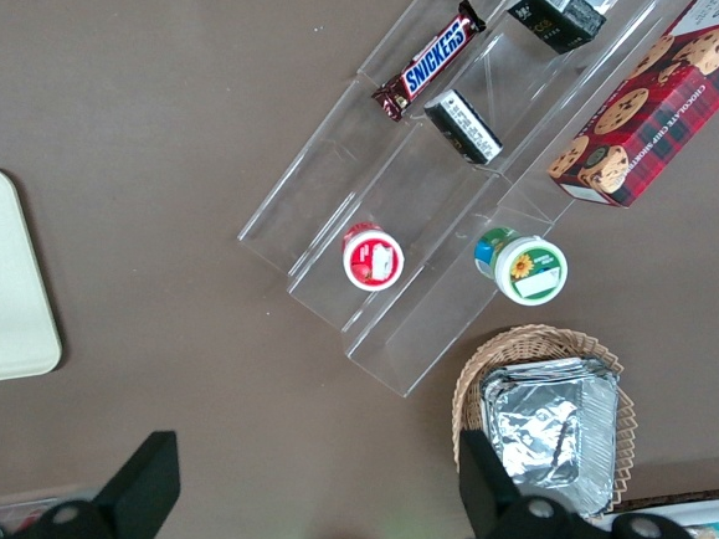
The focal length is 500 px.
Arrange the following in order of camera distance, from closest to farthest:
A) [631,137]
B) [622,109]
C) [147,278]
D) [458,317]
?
[631,137]
[622,109]
[458,317]
[147,278]

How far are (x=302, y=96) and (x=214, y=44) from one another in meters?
0.107

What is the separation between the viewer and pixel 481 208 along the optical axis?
0.519 metres

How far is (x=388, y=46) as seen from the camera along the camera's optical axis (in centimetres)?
54.1

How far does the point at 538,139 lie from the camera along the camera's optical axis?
516 millimetres

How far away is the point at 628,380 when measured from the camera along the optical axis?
663 millimetres

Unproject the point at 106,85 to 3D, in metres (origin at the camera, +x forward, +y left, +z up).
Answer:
(0.530, 0.274, 0.200)

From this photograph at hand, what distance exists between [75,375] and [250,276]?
0.829 feet

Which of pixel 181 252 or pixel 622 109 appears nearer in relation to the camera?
pixel 622 109

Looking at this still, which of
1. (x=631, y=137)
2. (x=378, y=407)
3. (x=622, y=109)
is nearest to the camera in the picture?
(x=631, y=137)

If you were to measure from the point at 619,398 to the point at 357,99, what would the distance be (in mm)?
482

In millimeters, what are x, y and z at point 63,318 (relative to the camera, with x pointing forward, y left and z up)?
(589, 354, -59)

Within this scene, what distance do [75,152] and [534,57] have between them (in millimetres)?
520

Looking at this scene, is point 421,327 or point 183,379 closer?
point 421,327

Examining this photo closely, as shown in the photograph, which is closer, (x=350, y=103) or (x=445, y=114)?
(x=445, y=114)

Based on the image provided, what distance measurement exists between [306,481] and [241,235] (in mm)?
340

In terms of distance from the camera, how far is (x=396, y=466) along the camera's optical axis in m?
0.665

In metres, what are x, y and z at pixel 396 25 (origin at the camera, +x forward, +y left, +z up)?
(0.535, -0.040, 0.266)

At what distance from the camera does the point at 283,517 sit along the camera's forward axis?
67.1cm

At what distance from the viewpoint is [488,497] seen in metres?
0.111

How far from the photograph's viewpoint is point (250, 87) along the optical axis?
1.777 ft

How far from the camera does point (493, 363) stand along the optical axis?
618 mm

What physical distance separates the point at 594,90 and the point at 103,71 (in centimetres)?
50.4
